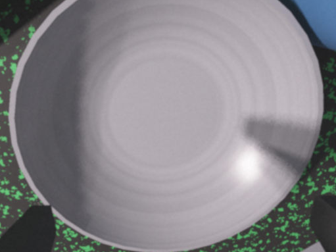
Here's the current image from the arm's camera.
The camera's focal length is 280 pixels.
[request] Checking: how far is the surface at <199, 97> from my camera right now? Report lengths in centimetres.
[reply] Estimated at 20.3 cm.
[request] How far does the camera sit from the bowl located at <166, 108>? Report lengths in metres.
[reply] The bowl located at <166, 108> sits about 0.204 m away.
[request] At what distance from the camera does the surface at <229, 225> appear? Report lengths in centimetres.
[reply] Somewhere near 21.0 cm.
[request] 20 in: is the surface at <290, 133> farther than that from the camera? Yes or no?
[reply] no
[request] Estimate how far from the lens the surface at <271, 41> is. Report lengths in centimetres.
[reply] Somewhere near 16.9 cm.
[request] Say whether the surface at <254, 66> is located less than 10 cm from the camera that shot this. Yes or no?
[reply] no
